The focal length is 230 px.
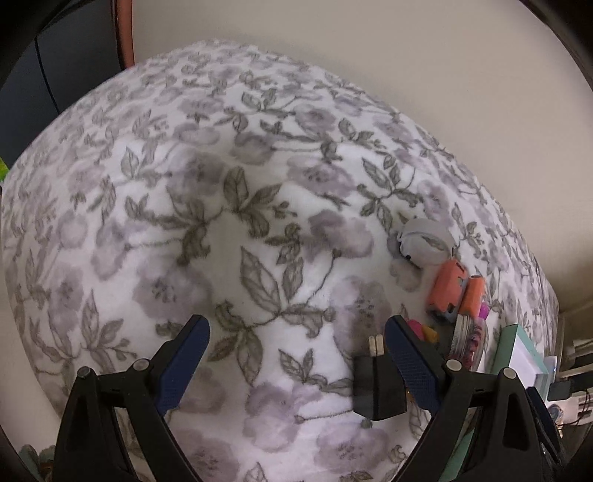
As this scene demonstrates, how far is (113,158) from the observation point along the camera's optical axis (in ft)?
0.658

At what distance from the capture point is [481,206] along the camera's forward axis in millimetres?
294

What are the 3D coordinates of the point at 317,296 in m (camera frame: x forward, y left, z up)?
(0.190, -0.019, -0.035)

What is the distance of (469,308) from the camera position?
182 mm

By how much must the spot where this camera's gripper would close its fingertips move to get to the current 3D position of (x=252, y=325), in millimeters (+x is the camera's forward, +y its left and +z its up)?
(40, 33, -20)

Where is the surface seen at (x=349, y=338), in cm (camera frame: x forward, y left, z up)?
(18.1, -4.6, -7.1)

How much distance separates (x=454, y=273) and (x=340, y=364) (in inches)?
6.20

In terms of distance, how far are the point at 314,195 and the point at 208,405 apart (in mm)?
215

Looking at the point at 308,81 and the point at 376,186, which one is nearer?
the point at 376,186

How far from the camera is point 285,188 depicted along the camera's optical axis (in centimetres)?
22.3

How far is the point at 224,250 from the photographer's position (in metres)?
0.188

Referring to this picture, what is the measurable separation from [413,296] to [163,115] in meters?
0.393

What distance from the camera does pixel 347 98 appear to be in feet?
1.062

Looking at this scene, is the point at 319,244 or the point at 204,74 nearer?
the point at 319,244

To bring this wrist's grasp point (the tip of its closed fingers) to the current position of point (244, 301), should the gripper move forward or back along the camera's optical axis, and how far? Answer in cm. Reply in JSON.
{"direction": "forward", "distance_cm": 4.6}

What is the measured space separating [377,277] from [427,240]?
73 mm

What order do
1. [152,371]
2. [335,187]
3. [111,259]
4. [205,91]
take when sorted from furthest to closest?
[205,91], [335,187], [111,259], [152,371]

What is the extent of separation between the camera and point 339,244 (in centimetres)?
21.2

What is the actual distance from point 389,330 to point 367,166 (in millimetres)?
218

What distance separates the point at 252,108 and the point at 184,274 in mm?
243

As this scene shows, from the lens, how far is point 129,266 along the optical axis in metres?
0.165

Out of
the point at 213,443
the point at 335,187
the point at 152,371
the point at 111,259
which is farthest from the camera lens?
the point at 335,187

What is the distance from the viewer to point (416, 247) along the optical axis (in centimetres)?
21.5

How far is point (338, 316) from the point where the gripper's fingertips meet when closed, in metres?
0.069

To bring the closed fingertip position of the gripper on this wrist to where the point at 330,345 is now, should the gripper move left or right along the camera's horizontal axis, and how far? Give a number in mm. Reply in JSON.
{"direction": "right", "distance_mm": 29}

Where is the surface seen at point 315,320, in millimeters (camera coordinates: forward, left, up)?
(182, -16, -54)

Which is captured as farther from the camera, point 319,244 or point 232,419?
point 319,244
